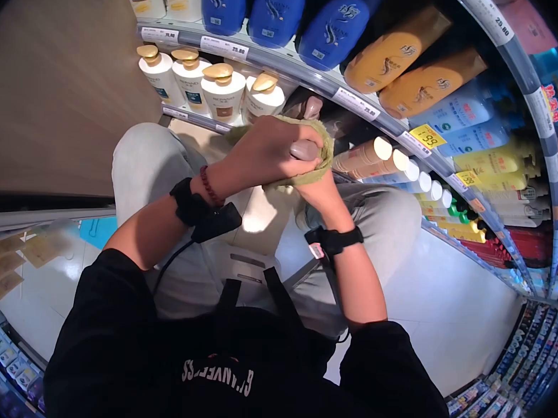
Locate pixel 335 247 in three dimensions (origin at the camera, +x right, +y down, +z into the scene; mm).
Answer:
(83, 56, 312)

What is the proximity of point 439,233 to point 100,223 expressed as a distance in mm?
1300

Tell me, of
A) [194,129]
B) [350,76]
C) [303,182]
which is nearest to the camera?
[303,182]

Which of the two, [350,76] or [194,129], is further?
[194,129]

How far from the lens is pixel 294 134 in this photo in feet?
0.719

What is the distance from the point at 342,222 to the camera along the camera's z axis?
302 millimetres

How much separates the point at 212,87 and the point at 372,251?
43.2 cm

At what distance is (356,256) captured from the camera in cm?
29.9

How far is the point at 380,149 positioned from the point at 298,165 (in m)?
0.287

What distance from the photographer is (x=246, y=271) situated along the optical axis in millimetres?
562

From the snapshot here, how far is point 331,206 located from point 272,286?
240mm

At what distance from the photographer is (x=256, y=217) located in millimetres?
784

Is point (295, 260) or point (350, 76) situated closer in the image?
point (350, 76)

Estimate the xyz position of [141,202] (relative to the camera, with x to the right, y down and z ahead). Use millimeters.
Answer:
(-189, -10, 258)

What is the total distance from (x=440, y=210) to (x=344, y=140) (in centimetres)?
40.0

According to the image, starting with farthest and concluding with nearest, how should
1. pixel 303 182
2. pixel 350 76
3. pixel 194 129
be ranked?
pixel 194 129, pixel 350 76, pixel 303 182

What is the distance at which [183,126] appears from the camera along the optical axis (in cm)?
71.5

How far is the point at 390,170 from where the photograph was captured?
48.8 cm

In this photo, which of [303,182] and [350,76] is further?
[350,76]

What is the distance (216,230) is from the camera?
288 mm

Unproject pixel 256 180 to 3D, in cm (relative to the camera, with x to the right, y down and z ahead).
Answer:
(-2.4, -3.1, 23.8)

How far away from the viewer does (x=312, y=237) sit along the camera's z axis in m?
0.358

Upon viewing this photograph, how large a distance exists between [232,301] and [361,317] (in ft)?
0.769
